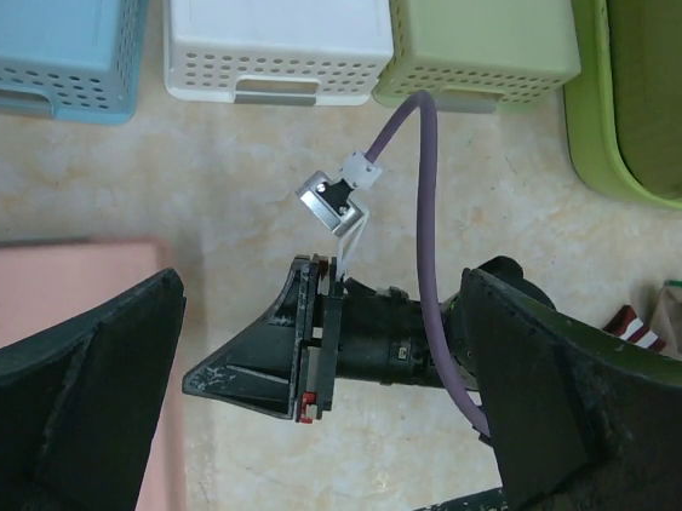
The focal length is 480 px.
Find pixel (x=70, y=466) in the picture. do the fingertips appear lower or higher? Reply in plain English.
In the picture, the fingertips appear higher than pixel (x=70, y=466).
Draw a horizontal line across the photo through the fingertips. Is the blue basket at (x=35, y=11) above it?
Yes.
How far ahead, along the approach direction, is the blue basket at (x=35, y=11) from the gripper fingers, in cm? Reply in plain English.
In the pointing direction, the distance still to close between the jaws and the blue basket at (x=35, y=11) is 25.6cm.
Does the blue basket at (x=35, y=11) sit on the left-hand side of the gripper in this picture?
yes
